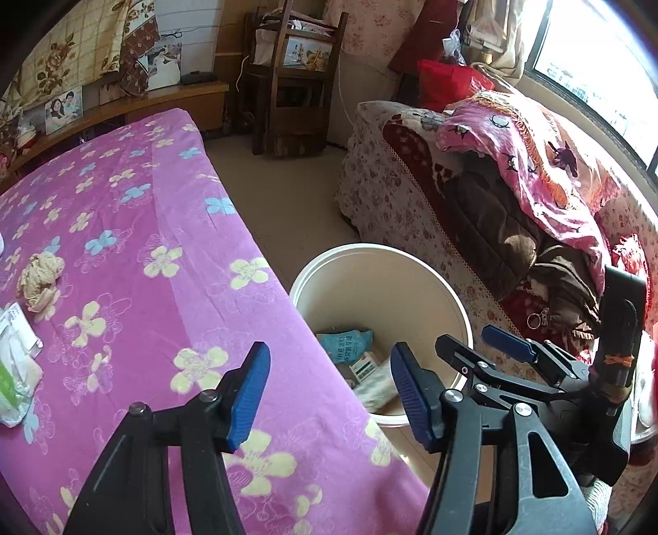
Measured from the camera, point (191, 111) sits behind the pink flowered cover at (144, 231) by 719 millimeters.
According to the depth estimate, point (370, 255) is 393 millimeters from the camera.
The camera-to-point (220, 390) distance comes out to 79 millimeters.
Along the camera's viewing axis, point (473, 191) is 447 millimeters out.
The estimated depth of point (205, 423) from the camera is 61 millimeters.
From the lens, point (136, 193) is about 238 millimeters away.
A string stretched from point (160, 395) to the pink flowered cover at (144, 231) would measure 169 millimeters.
